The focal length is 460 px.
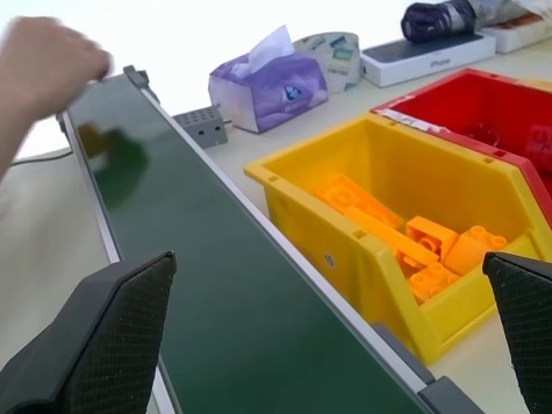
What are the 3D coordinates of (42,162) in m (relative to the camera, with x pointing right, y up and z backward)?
(-0.294, 0.056, -0.586)

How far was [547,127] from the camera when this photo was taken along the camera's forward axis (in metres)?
0.360

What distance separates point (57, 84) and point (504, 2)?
604 millimetres

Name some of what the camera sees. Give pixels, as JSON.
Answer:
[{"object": "belt", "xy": [264, 378]}]

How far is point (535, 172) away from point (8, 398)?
28.6 cm

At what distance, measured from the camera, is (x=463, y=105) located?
413 millimetres

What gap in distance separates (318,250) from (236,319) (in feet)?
0.346

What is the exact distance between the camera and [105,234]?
0.868 feet

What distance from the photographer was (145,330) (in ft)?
0.276

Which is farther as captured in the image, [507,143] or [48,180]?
[48,180]

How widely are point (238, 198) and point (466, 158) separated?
0.146m

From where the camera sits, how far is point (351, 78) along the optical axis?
0.635 metres

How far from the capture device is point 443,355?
9.59 inches

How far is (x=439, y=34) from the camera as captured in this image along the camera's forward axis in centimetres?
65.7

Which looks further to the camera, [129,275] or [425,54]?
[425,54]

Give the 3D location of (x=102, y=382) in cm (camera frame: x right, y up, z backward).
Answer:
(-2.6, -2.6, -6.7)

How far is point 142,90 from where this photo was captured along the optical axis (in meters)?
0.544
